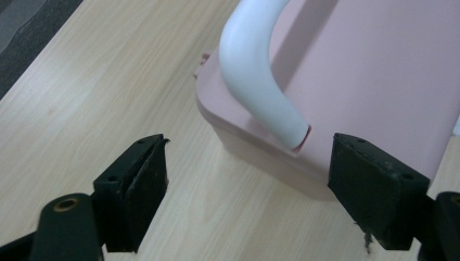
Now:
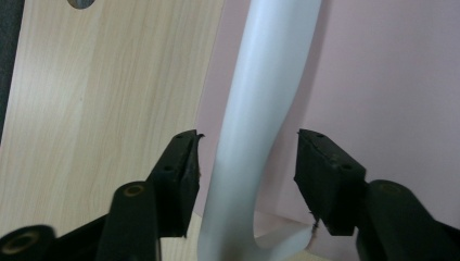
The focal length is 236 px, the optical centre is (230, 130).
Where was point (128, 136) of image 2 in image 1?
[139, 99]
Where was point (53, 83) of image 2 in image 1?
[93, 41]
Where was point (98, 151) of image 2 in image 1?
[105, 106]
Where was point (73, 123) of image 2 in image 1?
[94, 76]
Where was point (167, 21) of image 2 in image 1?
[209, 21]
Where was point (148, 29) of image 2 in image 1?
[190, 23]
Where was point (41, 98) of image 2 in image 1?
[76, 50]
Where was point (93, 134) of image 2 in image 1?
[108, 90]
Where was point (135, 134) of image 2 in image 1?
[146, 99]
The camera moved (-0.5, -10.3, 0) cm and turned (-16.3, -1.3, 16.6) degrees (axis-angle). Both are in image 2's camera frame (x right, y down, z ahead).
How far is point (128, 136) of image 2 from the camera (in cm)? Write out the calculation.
In image 1: (139, 99)
Lens distortion: small
With the camera's turn undone = (139, 99) rotated by (16.3, 1.3, -16.6) degrees = (124, 57)
Disparity in y = 57 - 136 = -79 px
Pixels from centre = 57 - 130 = -73 px
Depth = (focal length × move down - pixels from centre × move ahead) / disparity = (236 × (-10.3) - (-73) × 0) / (-79) = (-2430.8 - 0) / (-79) = -2430.8 / (-79) = 30.8 cm
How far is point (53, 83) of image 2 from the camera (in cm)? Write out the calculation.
In image 1: (93, 41)
Lens distortion: small
With the camera's turn undone = (93, 41) rotated by (16.3, 1.3, -16.6) degrees = (50, 7)
Disparity in y = 7 - 83 = -76 px
Pixels from centre = 7 - 130 = -123 px
Depth = (focal length × move down - pixels from centre × move ahead) / disparity = (236 × (-10.3) - (-123) × 0) / (-76) = (-2430.8 - 0) / (-76) = -2430.8 / (-76) = 32.0 cm
